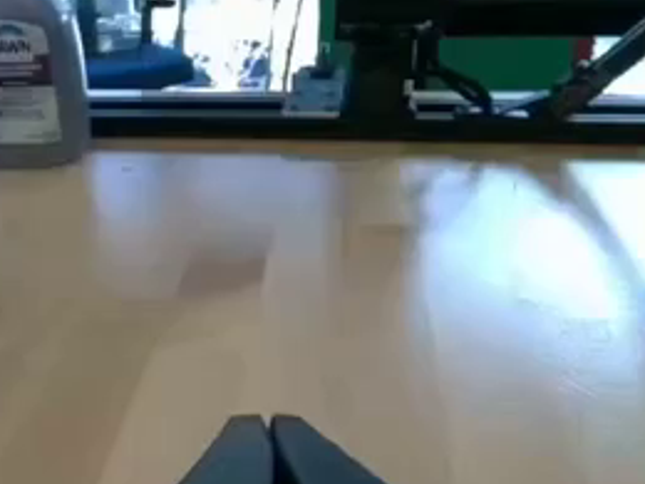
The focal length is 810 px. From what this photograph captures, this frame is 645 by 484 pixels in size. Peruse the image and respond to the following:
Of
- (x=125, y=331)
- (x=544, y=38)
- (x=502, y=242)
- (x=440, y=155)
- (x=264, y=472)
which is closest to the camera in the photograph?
(x=264, y=472)

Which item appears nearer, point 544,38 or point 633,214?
point 633,214

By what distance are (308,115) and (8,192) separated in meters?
0.278

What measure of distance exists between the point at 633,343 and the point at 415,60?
1.181 feet

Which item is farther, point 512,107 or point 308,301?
point 512,107

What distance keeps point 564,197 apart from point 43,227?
37.6 cm

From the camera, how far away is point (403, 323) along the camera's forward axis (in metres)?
0.447

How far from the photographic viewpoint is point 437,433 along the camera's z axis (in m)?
0.359

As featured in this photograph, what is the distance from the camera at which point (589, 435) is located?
364 mm

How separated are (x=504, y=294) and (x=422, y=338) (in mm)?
73

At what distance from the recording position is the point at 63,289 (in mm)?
466

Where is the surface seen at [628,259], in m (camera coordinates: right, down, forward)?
(0.183, 0.013, 0.535)

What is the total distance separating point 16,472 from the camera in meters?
0.314

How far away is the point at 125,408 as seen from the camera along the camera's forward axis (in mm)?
361

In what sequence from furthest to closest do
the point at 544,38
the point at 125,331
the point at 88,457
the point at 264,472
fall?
the point at 544,38
the point at 125,331
the point at 88,457
the point at 264,472

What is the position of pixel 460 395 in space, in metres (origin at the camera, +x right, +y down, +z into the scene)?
(0.062, 0.072, 0.387)

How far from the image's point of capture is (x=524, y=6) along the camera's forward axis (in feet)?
3.714

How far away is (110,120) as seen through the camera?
29.60 inches

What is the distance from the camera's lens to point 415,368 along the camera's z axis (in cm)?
40.7

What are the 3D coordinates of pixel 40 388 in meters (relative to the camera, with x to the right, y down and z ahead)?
(-0.137, 0.071, 0.371)

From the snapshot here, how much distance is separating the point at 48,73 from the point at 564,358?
0.452m

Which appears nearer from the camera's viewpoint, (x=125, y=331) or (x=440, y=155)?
(x=125, y=331)

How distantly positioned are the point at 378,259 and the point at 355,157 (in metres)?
0.203
